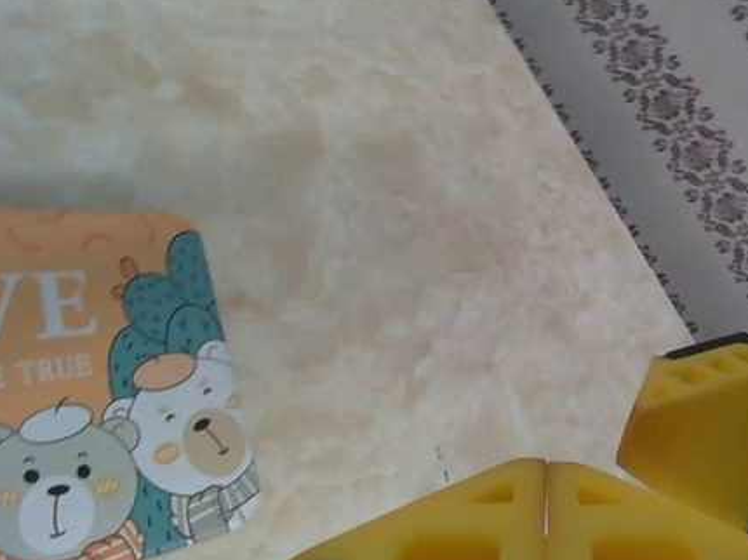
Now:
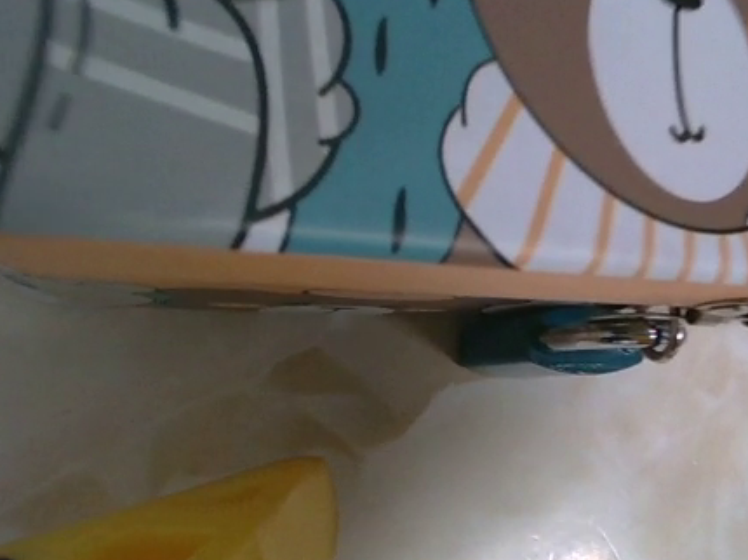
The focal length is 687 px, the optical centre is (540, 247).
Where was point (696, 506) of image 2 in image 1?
out of view
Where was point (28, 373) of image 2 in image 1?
out of view
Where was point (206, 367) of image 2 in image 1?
out of view
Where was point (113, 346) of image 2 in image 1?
out of view
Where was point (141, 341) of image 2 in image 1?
out of view
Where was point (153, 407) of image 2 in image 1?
out of view
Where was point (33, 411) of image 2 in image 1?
out of view
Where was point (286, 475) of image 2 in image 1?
on the gripper
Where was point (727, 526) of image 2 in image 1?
out of view
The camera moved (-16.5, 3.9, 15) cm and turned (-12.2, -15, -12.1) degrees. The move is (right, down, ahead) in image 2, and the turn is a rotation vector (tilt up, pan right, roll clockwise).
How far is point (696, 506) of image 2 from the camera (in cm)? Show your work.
In image 1: out of view, so can't triangulate
Depth by eye ≈ 15.3 cm
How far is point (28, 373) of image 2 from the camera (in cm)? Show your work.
In image 1: out of view, so can't triangulate
Depth by eye ≈ 9.3 cm
